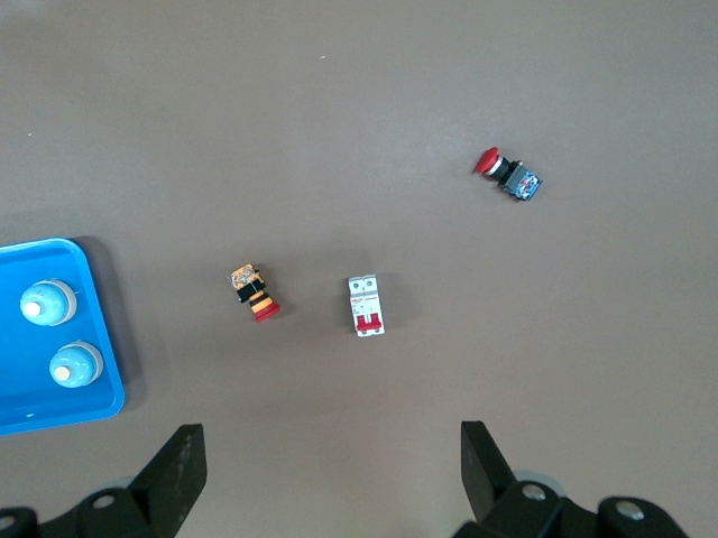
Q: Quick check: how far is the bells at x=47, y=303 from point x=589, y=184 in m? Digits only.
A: 0.743
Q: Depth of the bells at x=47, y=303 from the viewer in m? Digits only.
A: 0.573
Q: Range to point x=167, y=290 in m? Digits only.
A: 0.613
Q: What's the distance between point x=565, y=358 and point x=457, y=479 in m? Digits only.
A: 0.247
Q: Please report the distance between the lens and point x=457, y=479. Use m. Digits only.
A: 0.662
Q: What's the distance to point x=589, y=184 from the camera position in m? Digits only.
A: 0.582
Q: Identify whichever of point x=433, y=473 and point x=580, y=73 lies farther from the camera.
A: point x=433, y=473
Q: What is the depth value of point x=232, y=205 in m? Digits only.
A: 0.591
